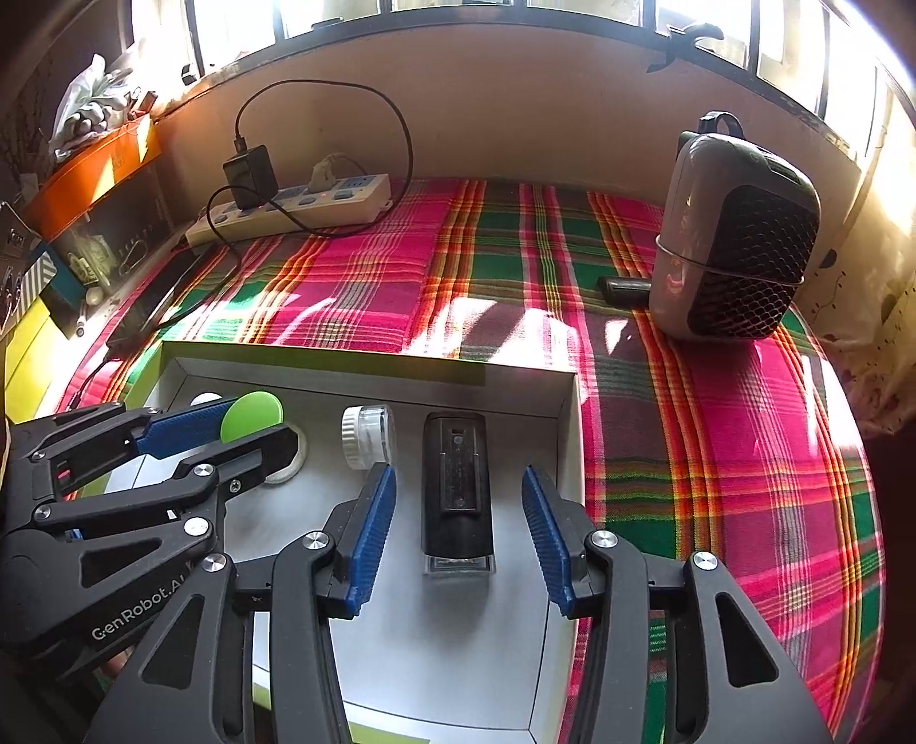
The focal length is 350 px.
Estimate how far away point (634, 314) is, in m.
0.211
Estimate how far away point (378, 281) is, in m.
0.240
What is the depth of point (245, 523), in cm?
13.6
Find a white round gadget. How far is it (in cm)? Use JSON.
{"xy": [367, 427], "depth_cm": 13.4}
